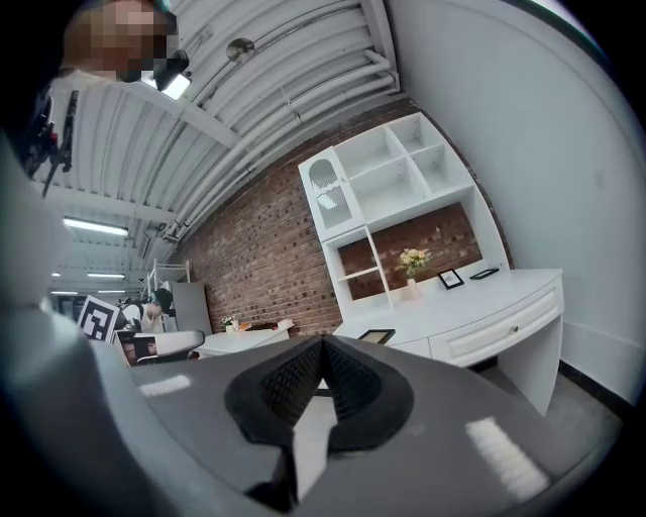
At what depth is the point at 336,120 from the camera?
128.3 cm

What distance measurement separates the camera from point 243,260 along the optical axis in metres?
1.640

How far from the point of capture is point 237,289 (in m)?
1.656

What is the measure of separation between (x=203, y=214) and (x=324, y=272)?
2.266m

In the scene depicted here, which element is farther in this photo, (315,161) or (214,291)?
(214,291)

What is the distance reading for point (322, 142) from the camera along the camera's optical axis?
135.4 cm

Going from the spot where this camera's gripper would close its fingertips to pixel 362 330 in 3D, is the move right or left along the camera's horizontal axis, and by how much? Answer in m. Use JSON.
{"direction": "right", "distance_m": 0.179}

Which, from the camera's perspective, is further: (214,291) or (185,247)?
(185,247)

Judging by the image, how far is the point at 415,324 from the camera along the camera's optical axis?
1.620 ft

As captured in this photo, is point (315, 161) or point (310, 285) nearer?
point (315, 161)

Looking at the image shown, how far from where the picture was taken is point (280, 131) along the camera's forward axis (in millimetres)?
1219

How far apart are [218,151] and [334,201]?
1807mm

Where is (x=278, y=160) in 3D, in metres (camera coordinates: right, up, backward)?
(-0.527, 1.159, -1.575)

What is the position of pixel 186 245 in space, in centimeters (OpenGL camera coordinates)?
(-269.5, 25.2, -241.3)

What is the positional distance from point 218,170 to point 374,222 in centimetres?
174.3

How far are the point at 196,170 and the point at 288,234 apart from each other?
1.735m

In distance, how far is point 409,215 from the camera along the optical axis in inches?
34.09

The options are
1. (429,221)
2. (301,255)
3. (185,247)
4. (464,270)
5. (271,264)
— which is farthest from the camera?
(185,247)

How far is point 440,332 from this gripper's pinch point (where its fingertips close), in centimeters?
48.1

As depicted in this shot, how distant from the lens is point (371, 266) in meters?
1.092

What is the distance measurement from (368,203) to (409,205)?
14.18 inches

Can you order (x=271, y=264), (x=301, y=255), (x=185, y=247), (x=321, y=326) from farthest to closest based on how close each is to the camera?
1. (x=185, y=247)
2. (x=271, y=264)
3. (x=301, y=255)
4. (x=321, y=326)

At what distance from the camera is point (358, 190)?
1.019 meters

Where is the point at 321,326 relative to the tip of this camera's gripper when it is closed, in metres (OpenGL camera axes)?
(-0.006, -0.519, -1.114)

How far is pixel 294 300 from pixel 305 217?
29.83 inches

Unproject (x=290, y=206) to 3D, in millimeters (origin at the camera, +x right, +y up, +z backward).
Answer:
(-321, 511, -1433)

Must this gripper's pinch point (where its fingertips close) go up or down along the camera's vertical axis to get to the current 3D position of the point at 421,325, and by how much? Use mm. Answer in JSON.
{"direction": "down", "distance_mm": 187}
